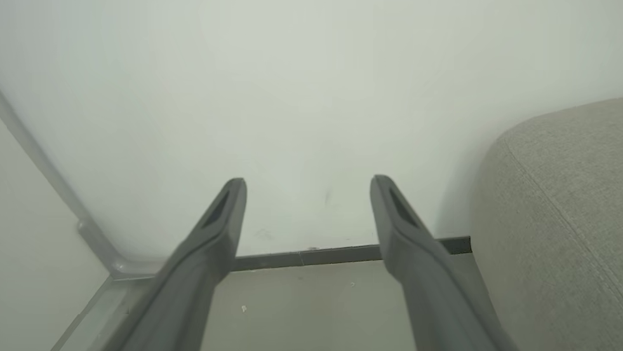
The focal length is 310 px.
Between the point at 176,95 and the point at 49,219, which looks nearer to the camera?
the point at 176,95

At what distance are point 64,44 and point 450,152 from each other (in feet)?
2.331

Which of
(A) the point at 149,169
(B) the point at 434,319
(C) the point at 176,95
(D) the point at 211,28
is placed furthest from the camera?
(A) the point at 149,169

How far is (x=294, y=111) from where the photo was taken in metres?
0.553

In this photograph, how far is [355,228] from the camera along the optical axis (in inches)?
27.39

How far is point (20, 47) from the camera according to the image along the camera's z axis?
1.751 ft

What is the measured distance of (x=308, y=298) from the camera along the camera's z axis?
703 millimetres

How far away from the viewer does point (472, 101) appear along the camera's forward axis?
51.0 cm

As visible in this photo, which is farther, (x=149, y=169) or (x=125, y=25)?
(x=149, y=169)

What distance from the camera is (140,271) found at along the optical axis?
0.784 metres

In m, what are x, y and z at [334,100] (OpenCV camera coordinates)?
(0.038, -0.127, 0.534)

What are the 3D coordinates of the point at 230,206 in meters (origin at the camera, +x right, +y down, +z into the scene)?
(-0.025, 0.010, 0.096)

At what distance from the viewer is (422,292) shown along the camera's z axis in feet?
0.239

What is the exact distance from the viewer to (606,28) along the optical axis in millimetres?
431

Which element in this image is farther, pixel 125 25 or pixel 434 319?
pixel 125 25

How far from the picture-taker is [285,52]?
0.498 metres

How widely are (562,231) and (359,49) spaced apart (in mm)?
344

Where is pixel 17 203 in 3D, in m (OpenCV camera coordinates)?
(-0.612, 0.059, 0.603)

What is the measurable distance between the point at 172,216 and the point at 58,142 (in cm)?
29.5

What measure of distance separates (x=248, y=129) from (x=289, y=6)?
221 millimetres

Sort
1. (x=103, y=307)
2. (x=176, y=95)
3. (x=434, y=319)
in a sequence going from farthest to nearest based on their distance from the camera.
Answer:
(x=103, y=307)
(x=176, y=95)
(x=434, y=319)

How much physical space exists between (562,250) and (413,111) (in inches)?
11.75

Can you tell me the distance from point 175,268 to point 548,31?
558mm
